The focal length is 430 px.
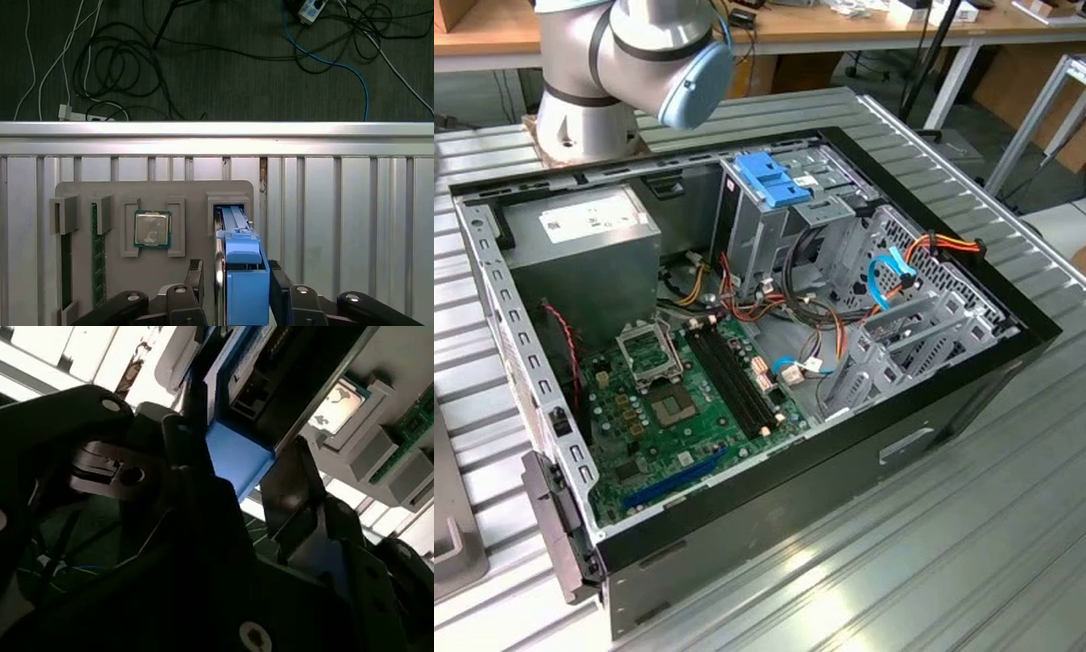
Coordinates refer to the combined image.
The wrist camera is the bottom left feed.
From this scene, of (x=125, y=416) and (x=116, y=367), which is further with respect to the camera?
(x=116, y=367)

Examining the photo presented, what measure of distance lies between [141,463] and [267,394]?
0.04 m

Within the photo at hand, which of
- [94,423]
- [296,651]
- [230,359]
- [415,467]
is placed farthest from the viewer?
[415,467]

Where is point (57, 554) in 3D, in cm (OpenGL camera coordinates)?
(-39.2, -16.1, -106.8)

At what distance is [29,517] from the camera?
7.0cm

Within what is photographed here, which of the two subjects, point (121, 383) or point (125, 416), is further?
point (121, 383)

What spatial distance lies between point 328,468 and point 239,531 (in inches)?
9.24

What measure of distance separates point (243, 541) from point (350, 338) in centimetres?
6.2

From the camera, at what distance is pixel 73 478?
102mm

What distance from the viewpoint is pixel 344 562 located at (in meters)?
0.10

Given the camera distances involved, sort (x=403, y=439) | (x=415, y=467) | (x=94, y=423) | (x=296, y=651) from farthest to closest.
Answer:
1. (x=415, y=467)
2. (x=403, y=439)
3. (x=94, y=423)
4. (x=296, y=651)

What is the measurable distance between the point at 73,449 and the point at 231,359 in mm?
69

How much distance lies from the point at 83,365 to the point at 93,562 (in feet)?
4.33

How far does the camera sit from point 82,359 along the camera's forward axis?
0.892 ft

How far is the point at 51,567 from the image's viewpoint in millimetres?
1039

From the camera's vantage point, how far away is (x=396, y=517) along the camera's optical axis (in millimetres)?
342

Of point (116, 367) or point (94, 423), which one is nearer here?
point (94, 423)

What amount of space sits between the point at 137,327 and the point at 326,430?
136 mm

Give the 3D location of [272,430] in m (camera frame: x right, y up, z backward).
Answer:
(0.016, 0.017, -0.125)

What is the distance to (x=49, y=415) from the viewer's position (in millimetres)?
92

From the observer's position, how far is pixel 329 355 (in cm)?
11.2

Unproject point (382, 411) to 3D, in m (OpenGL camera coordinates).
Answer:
(0.105, 0.049, -0.273)

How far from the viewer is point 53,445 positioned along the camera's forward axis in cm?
8.7
